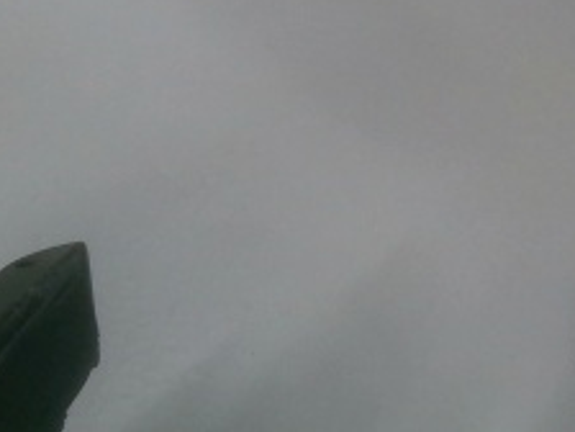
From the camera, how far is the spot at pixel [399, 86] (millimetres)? 216mm
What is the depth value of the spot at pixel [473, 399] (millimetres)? 140mm
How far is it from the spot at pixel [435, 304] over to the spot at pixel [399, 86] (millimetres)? 96mm
